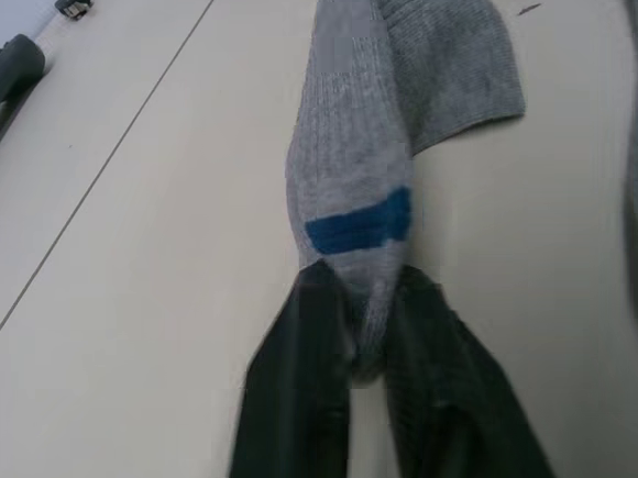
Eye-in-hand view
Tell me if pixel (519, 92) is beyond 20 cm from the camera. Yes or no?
No

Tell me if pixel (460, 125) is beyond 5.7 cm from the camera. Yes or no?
Yes

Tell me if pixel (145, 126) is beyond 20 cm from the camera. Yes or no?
Yes

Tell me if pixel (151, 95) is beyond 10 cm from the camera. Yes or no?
Yes

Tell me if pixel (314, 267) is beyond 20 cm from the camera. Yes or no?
No

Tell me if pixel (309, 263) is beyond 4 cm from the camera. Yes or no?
Yes

